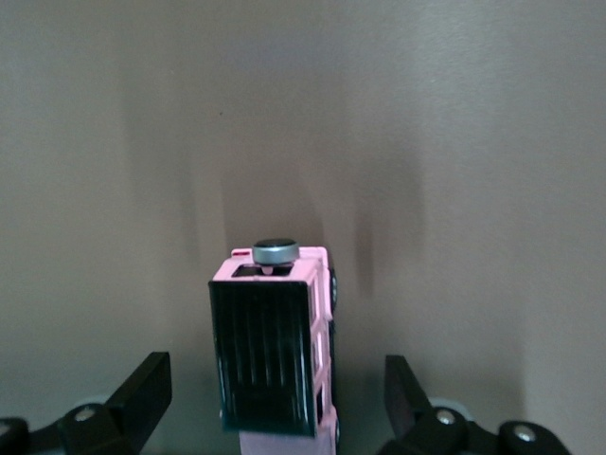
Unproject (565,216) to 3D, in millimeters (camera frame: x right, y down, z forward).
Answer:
(125, -6, 174)

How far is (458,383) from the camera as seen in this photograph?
0.635 feet

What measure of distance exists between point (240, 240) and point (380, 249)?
0.077 meters

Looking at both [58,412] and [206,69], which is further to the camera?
[58,412]

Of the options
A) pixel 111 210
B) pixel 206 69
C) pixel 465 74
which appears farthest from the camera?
pixel 111 210

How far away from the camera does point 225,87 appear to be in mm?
195

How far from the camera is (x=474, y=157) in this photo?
178mm

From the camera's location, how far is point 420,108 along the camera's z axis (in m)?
0.180

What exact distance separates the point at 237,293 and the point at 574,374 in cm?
17.4

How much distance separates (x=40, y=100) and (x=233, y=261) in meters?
0.161

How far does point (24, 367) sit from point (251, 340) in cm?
19.7

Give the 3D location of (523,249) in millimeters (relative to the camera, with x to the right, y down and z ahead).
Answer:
(108, 10, 180)

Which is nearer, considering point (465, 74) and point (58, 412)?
point (465, 74)

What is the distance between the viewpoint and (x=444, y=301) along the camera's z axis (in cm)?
18.9

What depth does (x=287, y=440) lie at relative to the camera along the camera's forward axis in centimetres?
16.2

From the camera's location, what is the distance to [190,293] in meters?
0.214

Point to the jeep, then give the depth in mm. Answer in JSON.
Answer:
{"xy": [274, 356], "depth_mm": 145}

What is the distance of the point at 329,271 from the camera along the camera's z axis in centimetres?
18.7
